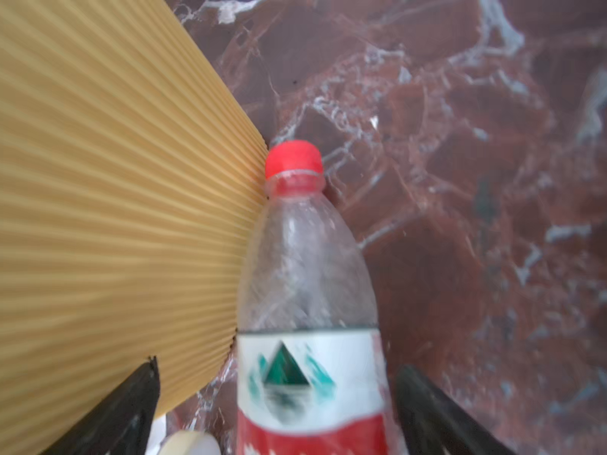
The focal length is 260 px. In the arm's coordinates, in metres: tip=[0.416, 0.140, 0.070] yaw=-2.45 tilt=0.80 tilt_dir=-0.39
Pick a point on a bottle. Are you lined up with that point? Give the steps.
Bottle: at (314, 406)
Where the gripper would land, going straight down: (270, 375)
Gap right in the image ≈ 0.017 m
Gap up in the image ≈ -0.006 m
Image right, in the arm's axes = (cos(yaw), sin(yaw)) = (cos(-2.45), sin(-2.45)) = (-0.770, -0.638)
Image up, in the arm's axes = (-sin(yaw), cos(yaw)) = (0.638, -0.770)
Move = gap right × image right + gap up × image up = 0.017 × (-0.770, -0.638) + (-0.006) × (0.638, -0.770) = (-0.017, -0.006) m
Goal = tip + move = (0.416, 0.140) + (-0.017, -0.006) = (0.399, 0.134) m
Length of the move = √((-0.017)² + (-0.006)²) = 0.018 m
Lined up (within 0.02 m)? 0.018 < 0.02, so yes
